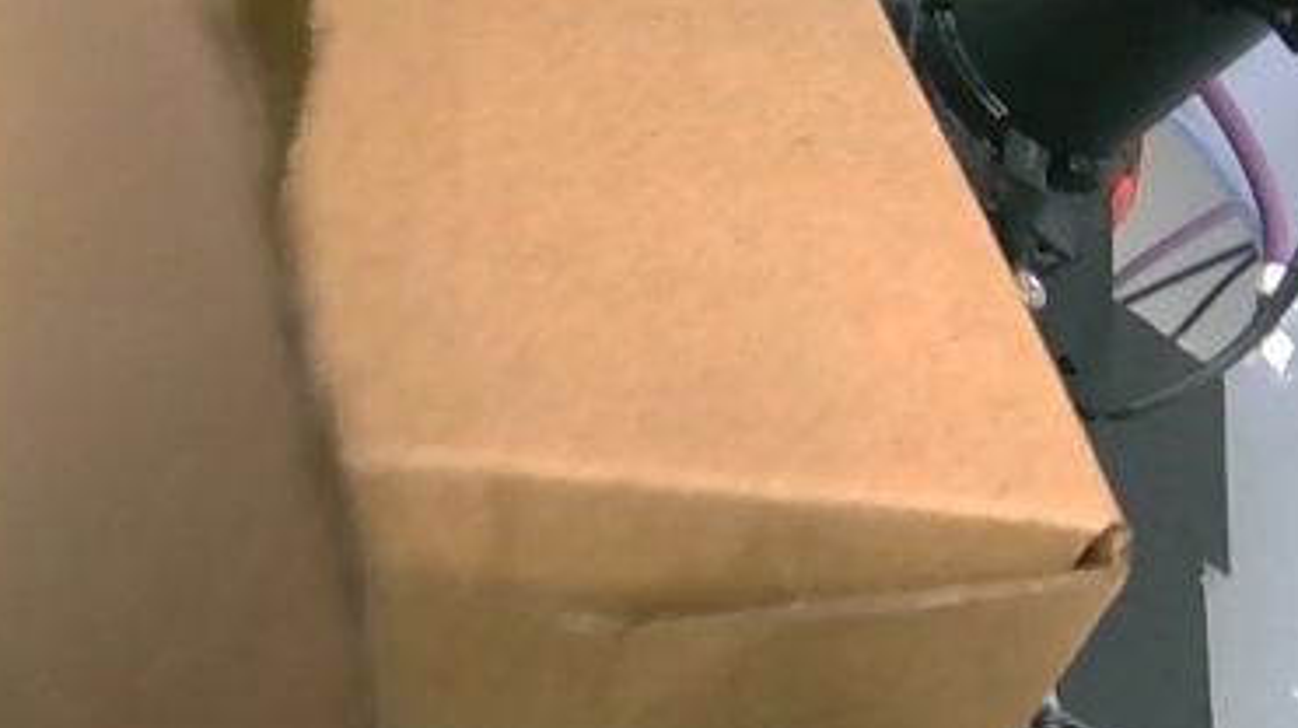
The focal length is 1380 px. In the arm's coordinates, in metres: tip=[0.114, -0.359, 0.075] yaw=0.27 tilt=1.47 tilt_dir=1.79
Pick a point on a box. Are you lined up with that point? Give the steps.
Box: pixel (481, 533)
Spot straight below the gripper: (479, 644)
Gap right in the picture ≈ -0.027 m
Gap up in the picture ≈ -0.026 m, ignoring height (the point only appears above the landing spot because of the viewpoint)
Picture right, in the arm's axes = (cos(yaw), sin(yaw)) = (cos(0.27), sin(0.27)) = (0.964, 0.267)
Picture up, in the arm's axes = (-sin(yaw), cos(yaw)) = (-0.267, 0.964)
Move = gap right * picture right + gap up * picture up = -0.027 * (0.964, 0.267) + (-0.026) * (-0.267, 0.964) = (-0.019, -0.032) m
Goal = tip + move = (0.114, -0.359) + (-0.019, -0.032) = (0.095, -0.391) m
Distance to move = sqrt((-0.019)^2 + (-0.032)^2) = 0.037 m
Lined up (within 0.02 m)? 0.037 >= 0.02, so no
